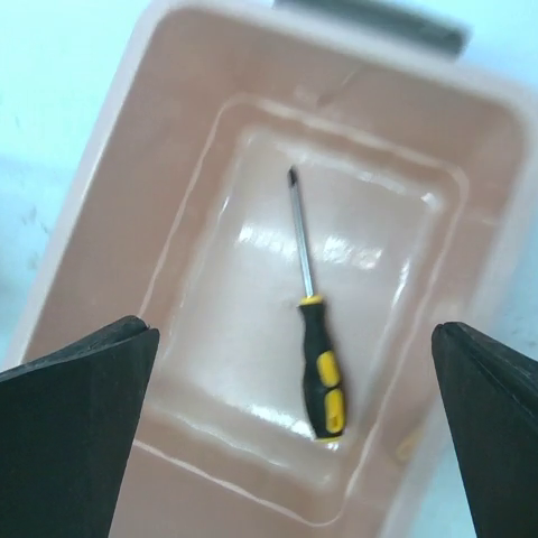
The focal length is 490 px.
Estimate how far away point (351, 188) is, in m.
0.367
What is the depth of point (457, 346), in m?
0.128
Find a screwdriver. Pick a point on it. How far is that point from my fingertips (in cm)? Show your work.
Where the fingertips would meet: at (291, 328), depth ≈ 14.9 cm
Screwdriver: at (323, 372), depth ≈ 35.2 cm
Ahead = object depth - fingertip depth = 35.2 - 14.9 = 20.3 cm
Right of the fingertips ≈ 1.9 cm
Down from the fingertips ≈ 5.7 cm
Total distance = √(ahead² + right² + down²) = √(20.3² + 1.9² + 5.7²) = 21.2 cm
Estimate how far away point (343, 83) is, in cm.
27.1
